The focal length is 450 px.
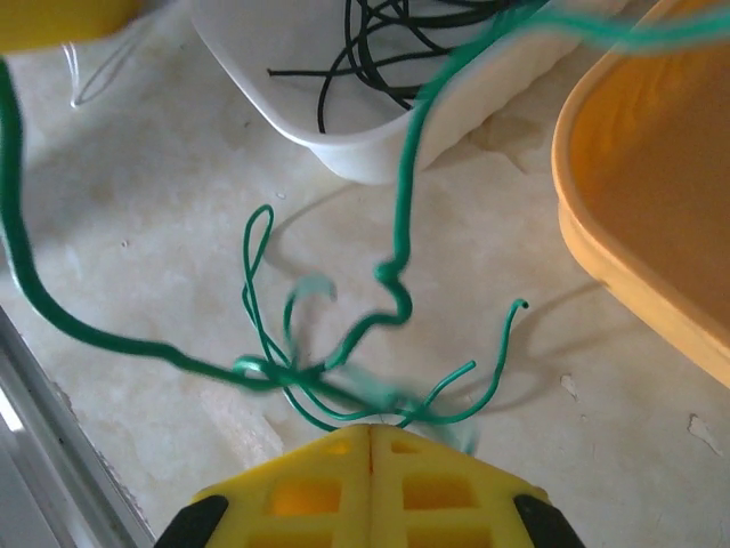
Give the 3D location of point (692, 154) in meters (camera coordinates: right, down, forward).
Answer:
(0.153, -0.058, 0.207)

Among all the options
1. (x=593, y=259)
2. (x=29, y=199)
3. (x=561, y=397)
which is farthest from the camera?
(x=29, y=199)

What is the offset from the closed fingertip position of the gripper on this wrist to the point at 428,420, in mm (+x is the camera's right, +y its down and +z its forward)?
(29, 30, 115)

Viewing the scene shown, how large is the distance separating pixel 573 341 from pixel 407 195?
10.7 centimetres

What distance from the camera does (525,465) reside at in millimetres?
195

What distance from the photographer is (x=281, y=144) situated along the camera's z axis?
0.269 metres

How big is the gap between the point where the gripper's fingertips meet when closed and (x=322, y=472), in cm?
2.4

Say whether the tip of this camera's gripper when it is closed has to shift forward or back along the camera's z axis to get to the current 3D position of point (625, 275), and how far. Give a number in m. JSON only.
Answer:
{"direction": "forward", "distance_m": 0.053}

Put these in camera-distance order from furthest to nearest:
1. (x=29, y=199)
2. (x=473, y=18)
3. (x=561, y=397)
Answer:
(x=29, y=199)
(x=473, y=18)
(x=561, y=397)

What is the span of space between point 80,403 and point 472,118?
10.53 inches

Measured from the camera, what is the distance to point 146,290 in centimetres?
26.5

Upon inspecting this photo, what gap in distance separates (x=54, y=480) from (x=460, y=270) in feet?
0.829

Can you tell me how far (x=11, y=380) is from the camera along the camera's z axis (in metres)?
0.274

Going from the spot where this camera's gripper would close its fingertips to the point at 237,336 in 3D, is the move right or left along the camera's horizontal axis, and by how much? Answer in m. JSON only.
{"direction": "left", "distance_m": 0.070}

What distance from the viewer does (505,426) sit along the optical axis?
0.200 meters

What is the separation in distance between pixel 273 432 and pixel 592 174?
201mm

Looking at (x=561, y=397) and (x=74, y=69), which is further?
(x=74, y=69)

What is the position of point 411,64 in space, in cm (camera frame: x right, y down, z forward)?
(2.7, -12.4, 25.8)

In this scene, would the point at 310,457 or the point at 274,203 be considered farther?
the point at 274,203

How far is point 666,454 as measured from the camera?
0.600 ft

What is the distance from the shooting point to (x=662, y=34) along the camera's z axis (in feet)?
0.563

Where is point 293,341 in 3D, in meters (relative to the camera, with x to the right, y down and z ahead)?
(-0.037, 0.033, 0.235)

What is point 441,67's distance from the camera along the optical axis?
0.827 ft

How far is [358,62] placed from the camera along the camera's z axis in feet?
0.868

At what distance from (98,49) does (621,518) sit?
430 mm

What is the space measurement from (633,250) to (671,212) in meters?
0.025
